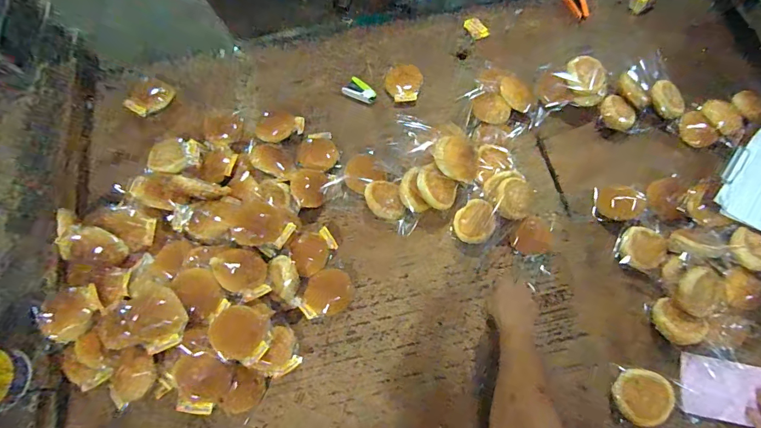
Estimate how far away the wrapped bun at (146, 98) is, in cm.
99.6
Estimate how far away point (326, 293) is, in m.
0.797
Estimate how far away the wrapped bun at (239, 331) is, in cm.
73.4
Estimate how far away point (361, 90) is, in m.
0.978
